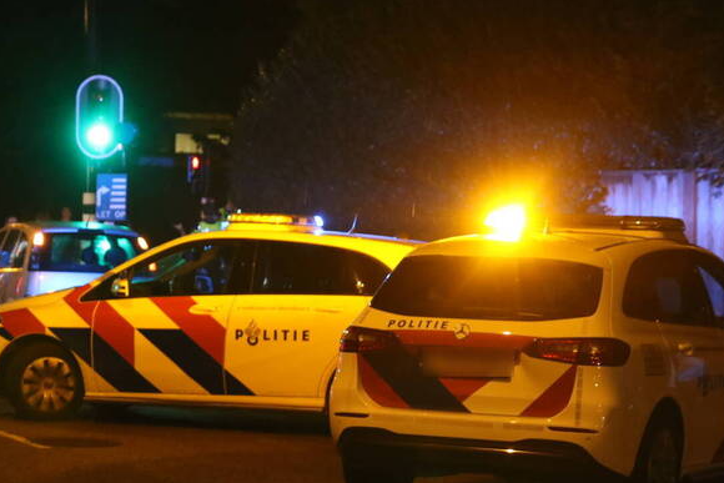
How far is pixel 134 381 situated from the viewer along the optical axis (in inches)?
532

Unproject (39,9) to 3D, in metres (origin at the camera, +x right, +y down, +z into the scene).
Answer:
(-8.29, -5.97, 48.90)

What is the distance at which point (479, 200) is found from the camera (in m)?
21.8

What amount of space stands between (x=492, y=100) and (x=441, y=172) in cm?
167

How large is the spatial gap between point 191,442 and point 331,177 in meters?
14.2

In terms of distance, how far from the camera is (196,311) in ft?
43.8

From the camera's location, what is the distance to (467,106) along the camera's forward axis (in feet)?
69.5

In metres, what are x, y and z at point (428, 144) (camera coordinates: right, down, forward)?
(0.78, -1.14, 22.50)

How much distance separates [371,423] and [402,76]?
1404cm

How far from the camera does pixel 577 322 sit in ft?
30.8

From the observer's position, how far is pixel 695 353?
9995 millimetres

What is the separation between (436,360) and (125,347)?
4.44 m

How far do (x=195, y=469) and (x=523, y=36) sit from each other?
407 inches

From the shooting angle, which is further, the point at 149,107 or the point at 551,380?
the point at 149,107

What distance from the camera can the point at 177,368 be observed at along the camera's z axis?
13.4 metres

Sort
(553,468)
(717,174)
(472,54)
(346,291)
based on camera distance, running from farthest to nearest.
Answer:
(472,54)
(717,174)
(346,291)
(553,468)

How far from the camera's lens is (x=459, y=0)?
2254cm

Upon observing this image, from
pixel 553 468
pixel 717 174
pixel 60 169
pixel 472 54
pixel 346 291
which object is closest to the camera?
pixel 553 468

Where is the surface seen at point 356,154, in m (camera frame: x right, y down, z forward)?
(-0.08, -1.18, 25.74)

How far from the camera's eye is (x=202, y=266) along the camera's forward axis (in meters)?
13.6

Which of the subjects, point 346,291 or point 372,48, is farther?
point 372,48

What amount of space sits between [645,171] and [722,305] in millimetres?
8808

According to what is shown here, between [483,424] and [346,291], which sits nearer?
[483,424]
